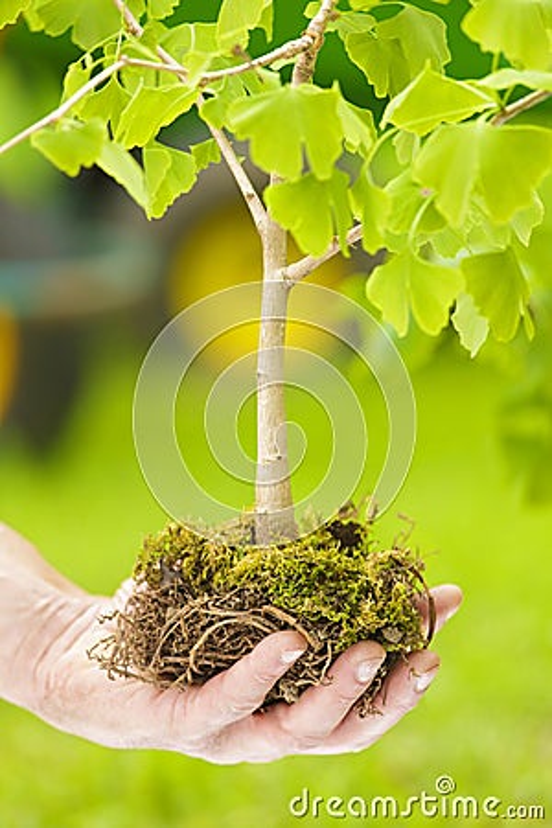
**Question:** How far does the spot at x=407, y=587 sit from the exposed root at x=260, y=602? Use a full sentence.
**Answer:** Going straight from the exposed root at x=260, y=602 to the spot at x=407, y=587 covers 62 millimeters.

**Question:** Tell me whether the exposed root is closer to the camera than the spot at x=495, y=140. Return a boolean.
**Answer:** false

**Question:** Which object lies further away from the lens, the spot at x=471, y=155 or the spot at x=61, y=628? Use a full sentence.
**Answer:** As for the spot at x=471, y=155 and the spot at x=61, y=628, the farther away is the spot at x=61, y=628.

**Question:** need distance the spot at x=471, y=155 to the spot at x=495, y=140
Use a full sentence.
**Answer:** The straight-line distance between the spot at x=471, y=155 and the spot at x=495, y=140 is 10 millimeters.

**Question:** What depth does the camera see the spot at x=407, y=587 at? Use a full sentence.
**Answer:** Along the camera's viewing axis, the spot at x=407, y=587 is 877 millimeters out.

